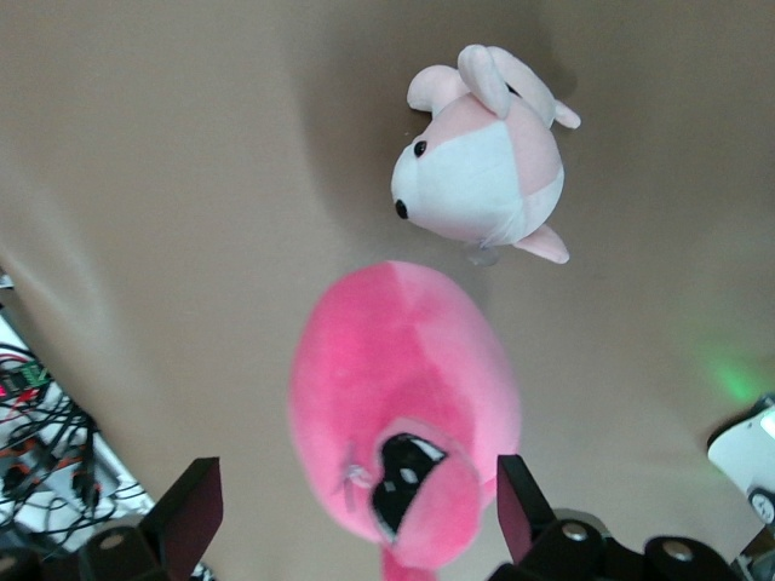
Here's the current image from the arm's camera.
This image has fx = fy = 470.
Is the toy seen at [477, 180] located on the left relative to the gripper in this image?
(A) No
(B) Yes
(A)
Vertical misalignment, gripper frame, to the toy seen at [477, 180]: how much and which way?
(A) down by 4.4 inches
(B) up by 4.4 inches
(B)
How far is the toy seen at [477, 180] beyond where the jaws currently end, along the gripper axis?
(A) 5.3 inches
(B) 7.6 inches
(A)
